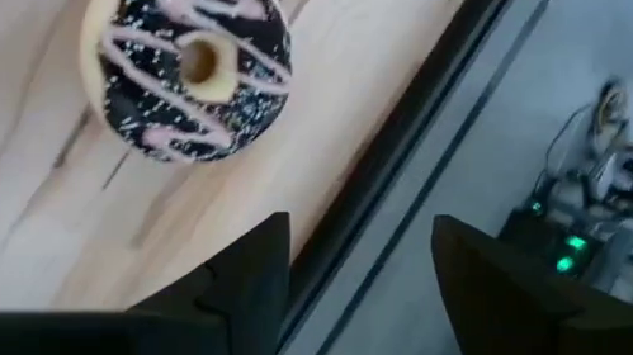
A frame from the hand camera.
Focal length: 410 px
Looking at this photo, what's the depth of the spot at pixel (x=47, y=123)? [centimetres] 15 centimeters from the camera.
The spot at pixel (x=331, y=162) — depth? [centimetres] Maybe 25 centimeters.
Distance of the spot at pixel (x=381, y=180) from the lens? [centimetres] Looks like 26 centimeters.
Which one is more in the foreground, the spot at pixel (x=377, y=230) or the spot at pixel (x=546, y=159)? The spot at pixel (x=377, y=230) is closest.
i need the depth for the spot at pixel (x=629, y=12)
[centimetres] Somewhere near 251 centimeters.
need distance the spot at pixel (x=47, y=123) to the spot at pixel (x=331, y=162)
[centimetres] Straight line: 14 centimeters.
distance from the spot at pixel (x=546, y=159) to the spot at pixel (x=377, y=230)? [centimetres] It's about 268 centimeters.
